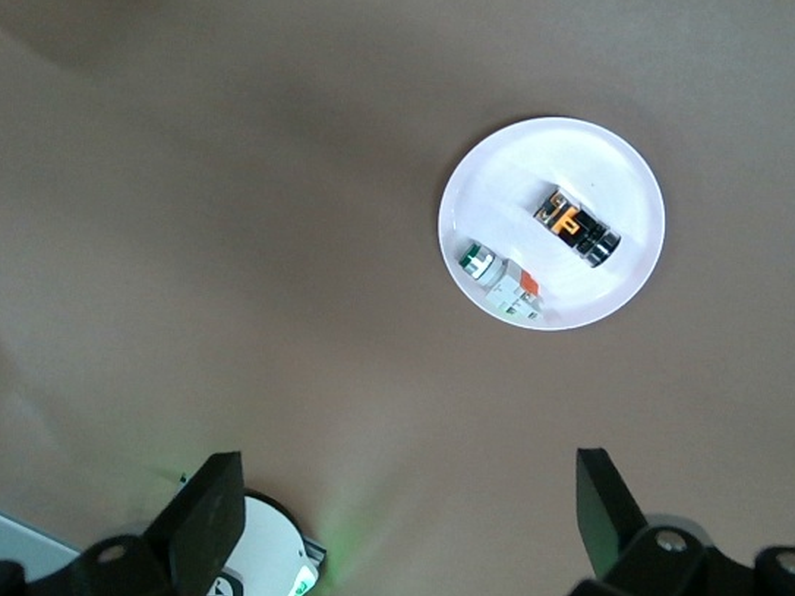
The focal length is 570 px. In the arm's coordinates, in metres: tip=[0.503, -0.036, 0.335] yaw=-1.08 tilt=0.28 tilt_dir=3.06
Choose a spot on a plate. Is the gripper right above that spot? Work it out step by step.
Plate: pixel (494, 194)
Going straight down, the gripper lands at: (490, 189)
Gap right in the picture ≈ 0.003 m
Gap up in the picture ≈ -0.004 m
Picture right, in the arm's axes = (cos(yaw), sin(yaw)) = (cos(-1.08), sin(-1.08)) = (0.471, -0.882)
Picture up, in the arm's axes = (-sin(yaw), cos(yaw)) = (0.882, 0.471)
Move = gap right * picture right + gap up * picture up = 0.003 * (0.471, -0.882) + (-0.004) * (0.882, 0.471) = (-0.002, -0.005) m
Target = tip + move = (0.503, -0.036) + (-0.002, -0.005) = (0.501, -0.041) m
Distance to move = sqrt((-0.002)^2 + (-0.005)^2) = 0.005 m
Lined up (within 0.02 m)? 0.005 < 0.02, so yes
